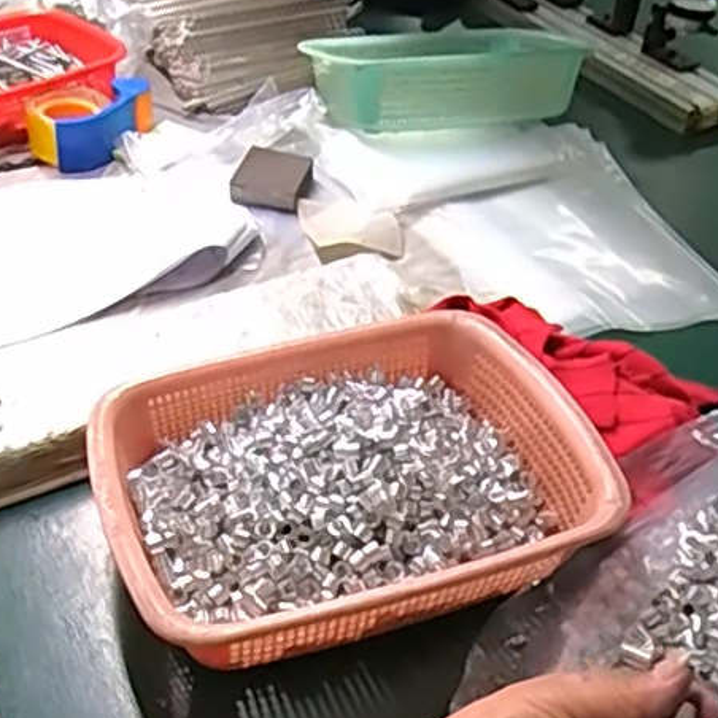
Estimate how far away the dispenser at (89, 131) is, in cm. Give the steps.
Endpoints: (28, 145), (152, 113)
Actual span ≈ 13.9 cm
Span in the image = √((152 - 28)² + (145 - 113)²) = 128 px
Focal length ≈ 890 px
Distance from the camera = focal length · actual span / span in the image = 890 · 13.9 / 128 = 96.6 cm
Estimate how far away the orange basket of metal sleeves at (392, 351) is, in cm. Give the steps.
Endpoints: (108, 549), (588, 419)
Actual span ≈ 31.6 cm
Span in the image = √((588 - 108)² + (549 - 419)²) = 497 px
Distance from the camera = focal length · actual span / span in the image = 890 · 31.6 / 497 = 56.6 cm
